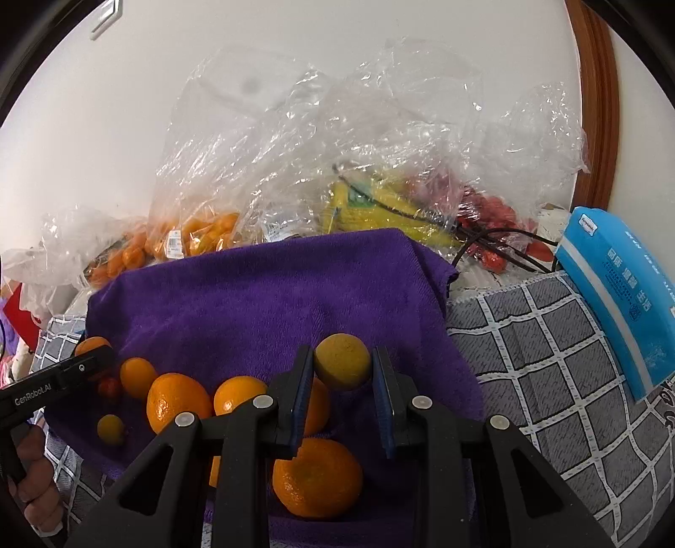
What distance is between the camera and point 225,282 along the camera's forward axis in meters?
0.228

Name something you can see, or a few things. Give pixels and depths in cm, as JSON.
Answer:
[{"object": "yellowish citrus", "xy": [343, 366], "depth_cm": 10.9}]

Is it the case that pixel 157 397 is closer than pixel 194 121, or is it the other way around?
pixel 157 397

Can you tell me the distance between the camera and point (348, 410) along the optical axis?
0.435 ft

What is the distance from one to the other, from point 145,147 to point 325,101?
31.4cm

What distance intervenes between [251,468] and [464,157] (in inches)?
9.39

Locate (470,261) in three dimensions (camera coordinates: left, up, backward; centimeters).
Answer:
(-11.8, 2.3, -21.9)

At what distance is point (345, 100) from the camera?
17.6 cm

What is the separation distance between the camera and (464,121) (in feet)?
0.507

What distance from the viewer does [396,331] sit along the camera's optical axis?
15.8cm

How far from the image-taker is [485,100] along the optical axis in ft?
0.805

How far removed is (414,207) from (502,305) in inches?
4.54

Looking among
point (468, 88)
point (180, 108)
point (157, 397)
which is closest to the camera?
point (157, 397)

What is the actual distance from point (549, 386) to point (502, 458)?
112mm

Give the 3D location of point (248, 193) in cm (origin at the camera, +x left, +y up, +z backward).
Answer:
(11.1, 11.0, -27.9)

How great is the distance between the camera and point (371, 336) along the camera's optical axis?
0.170m

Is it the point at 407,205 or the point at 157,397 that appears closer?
the point at 157,397

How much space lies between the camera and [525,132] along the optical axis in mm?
225
